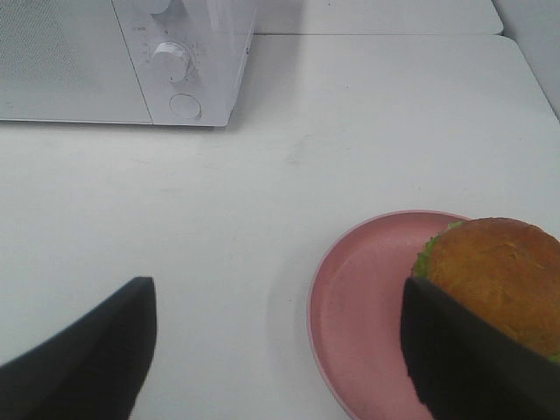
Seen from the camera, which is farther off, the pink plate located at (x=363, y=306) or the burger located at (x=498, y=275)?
pink plate
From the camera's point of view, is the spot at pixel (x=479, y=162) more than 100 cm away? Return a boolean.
False
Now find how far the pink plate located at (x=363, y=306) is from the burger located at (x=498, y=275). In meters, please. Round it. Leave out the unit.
0.12
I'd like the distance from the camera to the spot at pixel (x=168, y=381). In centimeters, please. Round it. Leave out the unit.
35
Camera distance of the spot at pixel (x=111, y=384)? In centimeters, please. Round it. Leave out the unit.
9
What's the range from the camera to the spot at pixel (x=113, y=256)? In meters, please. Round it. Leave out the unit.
0.43
